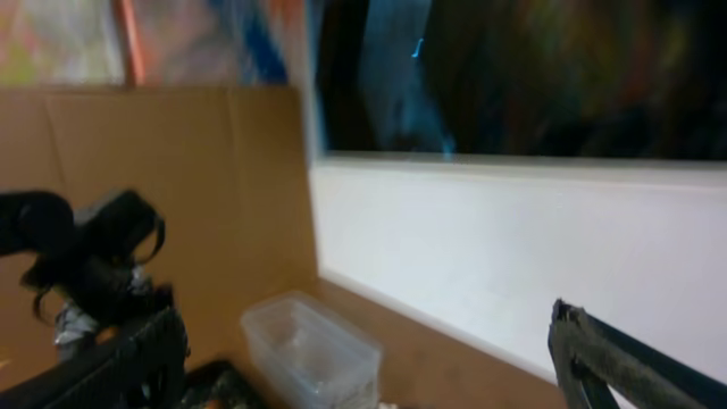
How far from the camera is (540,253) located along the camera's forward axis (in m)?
0.618

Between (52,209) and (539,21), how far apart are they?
715 millimetres

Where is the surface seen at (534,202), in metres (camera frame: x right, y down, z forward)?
(0.290, 0.000, 0.611)

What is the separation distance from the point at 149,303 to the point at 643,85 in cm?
73.6

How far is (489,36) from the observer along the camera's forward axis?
668mm

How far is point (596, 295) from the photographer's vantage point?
559mm

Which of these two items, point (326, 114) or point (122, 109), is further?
point (326, 114)

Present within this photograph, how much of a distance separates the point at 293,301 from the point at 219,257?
0.304 meters

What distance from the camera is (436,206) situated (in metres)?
0.779

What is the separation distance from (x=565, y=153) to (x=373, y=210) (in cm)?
47.8

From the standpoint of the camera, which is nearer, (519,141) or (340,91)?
(519,141)

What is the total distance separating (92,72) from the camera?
31.07 inches

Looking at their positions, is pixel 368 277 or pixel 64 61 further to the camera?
pixel 368 277

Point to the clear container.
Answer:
(312,345)

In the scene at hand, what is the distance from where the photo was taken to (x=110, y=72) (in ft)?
2.653

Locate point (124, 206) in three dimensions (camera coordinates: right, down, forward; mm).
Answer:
(-282, 4, 438)

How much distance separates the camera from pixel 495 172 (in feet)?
2.173

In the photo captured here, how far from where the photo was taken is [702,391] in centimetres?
5.8
